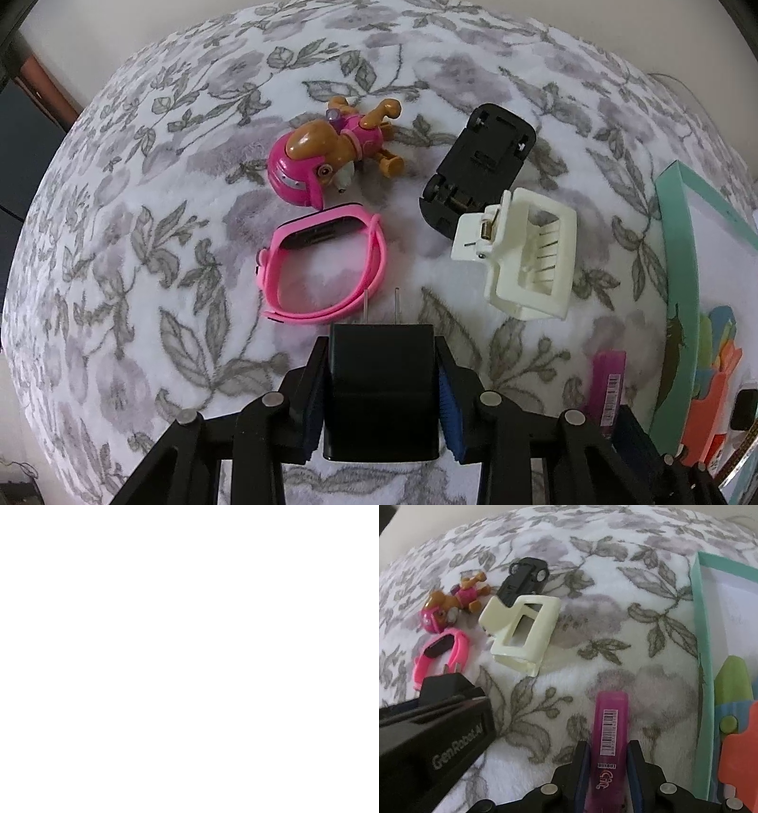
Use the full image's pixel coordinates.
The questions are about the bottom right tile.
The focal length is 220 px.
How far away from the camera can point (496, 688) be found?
0.15 meters

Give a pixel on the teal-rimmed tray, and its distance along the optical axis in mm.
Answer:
(703, 654), 116 mm

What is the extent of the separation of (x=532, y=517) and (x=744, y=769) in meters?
0.42

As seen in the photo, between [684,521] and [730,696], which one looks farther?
[684,521]

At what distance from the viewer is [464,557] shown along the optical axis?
11.44 inches

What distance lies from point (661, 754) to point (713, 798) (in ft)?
0.14

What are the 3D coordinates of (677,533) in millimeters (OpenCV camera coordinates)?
(131, -172, 226)

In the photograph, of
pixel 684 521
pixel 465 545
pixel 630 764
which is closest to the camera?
pixel 630 764

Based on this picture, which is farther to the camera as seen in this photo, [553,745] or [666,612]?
[666,612]

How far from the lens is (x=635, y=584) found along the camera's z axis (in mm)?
182

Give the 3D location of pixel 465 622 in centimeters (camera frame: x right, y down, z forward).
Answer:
(-10.4, -3.9, 20.1)

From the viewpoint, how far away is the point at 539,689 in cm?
14.7

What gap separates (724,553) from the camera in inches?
7.77

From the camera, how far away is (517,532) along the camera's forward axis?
0.958 feet

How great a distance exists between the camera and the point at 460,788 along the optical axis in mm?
121

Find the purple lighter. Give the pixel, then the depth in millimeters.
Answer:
[609, 753], 108 millimeters

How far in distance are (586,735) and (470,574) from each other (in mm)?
249

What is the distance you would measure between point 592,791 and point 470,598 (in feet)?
0.64

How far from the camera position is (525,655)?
12.8cm
